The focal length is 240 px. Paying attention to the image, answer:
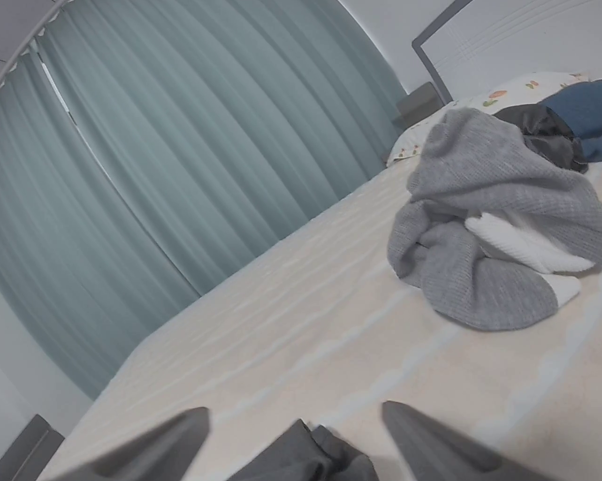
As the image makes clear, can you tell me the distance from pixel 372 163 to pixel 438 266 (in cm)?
132.2

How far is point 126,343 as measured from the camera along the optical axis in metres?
1.372

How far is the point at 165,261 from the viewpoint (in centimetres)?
131.5

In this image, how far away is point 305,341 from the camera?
25.4 cm

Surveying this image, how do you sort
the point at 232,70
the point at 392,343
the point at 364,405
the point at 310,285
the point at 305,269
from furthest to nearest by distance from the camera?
the point at 232,70 → the point at 305,269 → the point at 310,285 → the point at 392,343 → the point at 364,405

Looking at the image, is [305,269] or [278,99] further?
[278,99]

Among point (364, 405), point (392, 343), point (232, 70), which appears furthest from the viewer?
point (232, 70)

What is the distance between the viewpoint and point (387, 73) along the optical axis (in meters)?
1.302

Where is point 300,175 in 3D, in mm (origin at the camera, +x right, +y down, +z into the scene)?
(-4, -355, 1321)

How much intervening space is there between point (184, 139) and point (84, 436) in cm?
136.8

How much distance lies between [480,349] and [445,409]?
47 millimetres

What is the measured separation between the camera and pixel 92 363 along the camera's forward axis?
1.369 meters

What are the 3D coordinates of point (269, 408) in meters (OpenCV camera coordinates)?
(-0.028, 0.151, 0.186)

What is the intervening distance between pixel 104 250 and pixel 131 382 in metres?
1.108

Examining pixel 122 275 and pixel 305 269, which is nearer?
pixel 305 269

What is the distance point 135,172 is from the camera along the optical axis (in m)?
1.216

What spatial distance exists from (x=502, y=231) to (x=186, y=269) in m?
1.454

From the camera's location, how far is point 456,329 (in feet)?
0.499

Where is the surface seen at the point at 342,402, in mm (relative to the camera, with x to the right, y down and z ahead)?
(32, 117, 153)

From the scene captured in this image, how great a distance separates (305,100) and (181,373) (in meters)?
1.364

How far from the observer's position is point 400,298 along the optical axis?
22.4 cm

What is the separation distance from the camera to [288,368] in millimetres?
226

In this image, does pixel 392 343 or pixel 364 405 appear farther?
pixel 392 343
